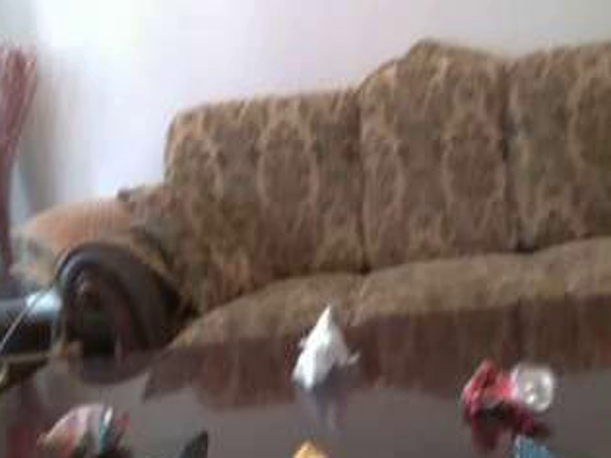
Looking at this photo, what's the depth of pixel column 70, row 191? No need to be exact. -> 277 cm
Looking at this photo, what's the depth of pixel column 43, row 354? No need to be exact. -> 192 cm
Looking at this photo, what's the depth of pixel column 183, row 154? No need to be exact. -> 237 cm
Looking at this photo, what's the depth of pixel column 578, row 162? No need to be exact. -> 206 cm
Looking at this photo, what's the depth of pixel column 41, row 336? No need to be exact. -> 194 cm
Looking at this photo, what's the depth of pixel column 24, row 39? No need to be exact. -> 276 cm
